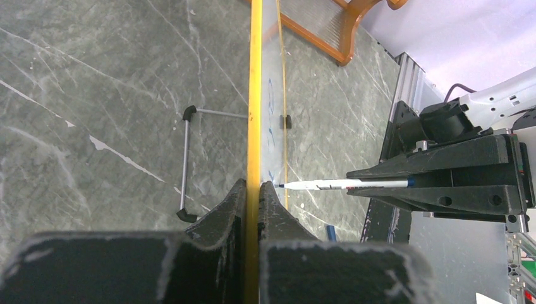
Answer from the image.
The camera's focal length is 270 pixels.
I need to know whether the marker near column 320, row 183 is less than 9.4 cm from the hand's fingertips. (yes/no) no
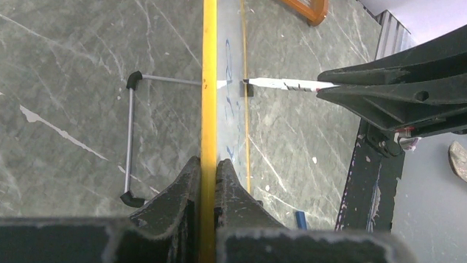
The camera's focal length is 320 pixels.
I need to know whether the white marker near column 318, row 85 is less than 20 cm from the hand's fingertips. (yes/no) yes
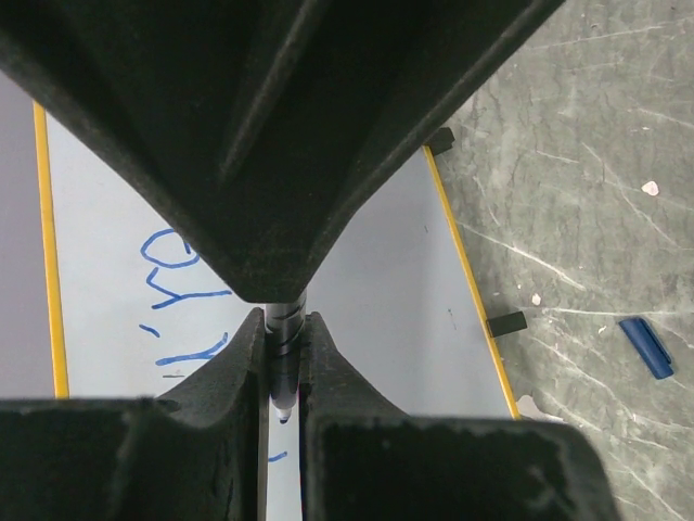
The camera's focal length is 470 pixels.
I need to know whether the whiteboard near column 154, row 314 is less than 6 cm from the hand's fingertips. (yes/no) no
